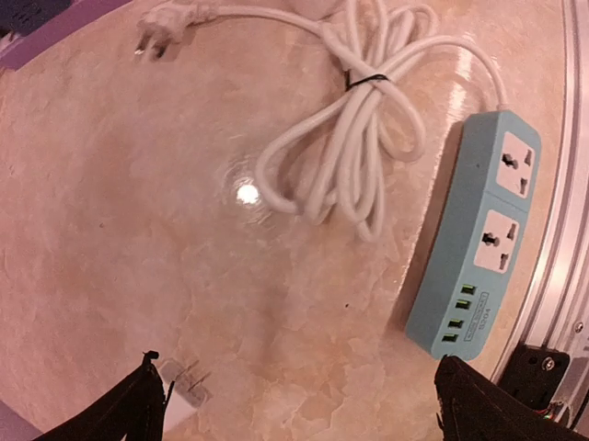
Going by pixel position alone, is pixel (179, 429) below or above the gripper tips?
below
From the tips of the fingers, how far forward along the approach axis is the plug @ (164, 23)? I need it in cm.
15.5
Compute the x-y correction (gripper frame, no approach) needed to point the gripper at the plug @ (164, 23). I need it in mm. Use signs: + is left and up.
[+88, +128]
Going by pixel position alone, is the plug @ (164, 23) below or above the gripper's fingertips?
above
